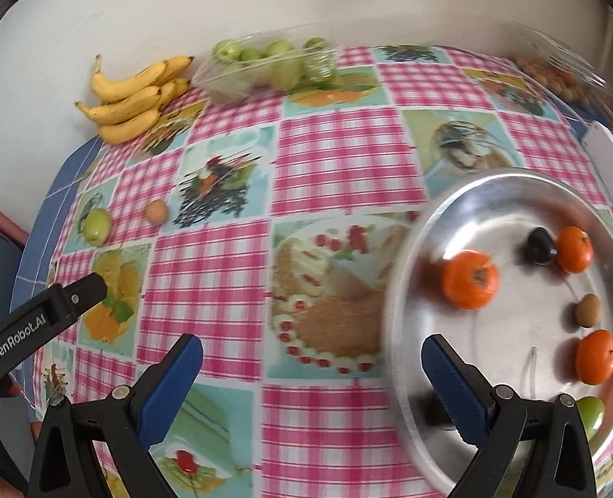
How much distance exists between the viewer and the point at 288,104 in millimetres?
265

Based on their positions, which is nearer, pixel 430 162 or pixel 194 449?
pixel 194 449

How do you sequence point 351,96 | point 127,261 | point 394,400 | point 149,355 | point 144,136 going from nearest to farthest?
point 394,400 → point 149,355 → point 127,261 → point 351,96 → point 144,136

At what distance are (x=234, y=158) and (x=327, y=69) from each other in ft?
0.487

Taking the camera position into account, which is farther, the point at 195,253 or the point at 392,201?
the point at 195,253

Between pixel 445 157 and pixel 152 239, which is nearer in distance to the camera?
pixel 445 157

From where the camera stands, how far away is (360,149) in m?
0.216

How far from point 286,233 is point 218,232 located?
0.061 m

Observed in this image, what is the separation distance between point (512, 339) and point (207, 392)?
0.696ft

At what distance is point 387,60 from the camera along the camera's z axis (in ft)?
0.930

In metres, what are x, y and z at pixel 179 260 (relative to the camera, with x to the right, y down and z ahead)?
(-0.109, 0.009, 0.209)

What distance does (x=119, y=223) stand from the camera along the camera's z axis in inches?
10.14

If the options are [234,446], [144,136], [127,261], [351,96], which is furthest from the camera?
[144,136]

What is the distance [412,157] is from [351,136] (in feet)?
0.193

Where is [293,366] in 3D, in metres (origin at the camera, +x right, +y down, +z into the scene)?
(-0.008, 0.074, 0.153)

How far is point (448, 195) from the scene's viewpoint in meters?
0.143

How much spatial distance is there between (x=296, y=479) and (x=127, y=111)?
498 mm

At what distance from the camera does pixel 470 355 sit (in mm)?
130

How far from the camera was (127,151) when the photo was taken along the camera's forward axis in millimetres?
332

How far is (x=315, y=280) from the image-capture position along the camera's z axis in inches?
6.88

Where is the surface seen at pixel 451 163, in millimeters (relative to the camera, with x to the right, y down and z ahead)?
(122, -74, 191)

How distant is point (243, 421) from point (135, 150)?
15.14 inches

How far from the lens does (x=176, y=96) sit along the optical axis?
0.362 m
